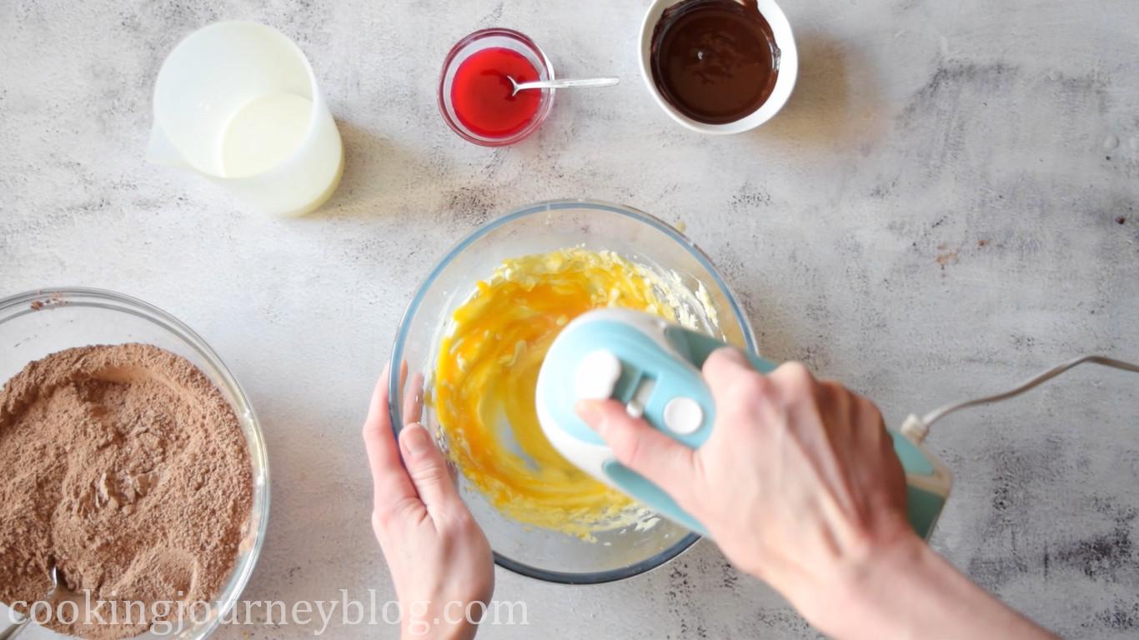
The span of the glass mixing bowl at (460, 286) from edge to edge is 226 millimeters.
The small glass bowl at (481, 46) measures 76 millimeters across.
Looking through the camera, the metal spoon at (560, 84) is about 659 millimeters away.
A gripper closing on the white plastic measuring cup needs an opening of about 95 millimeters.
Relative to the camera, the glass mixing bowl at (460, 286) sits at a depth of 640 millimeters.
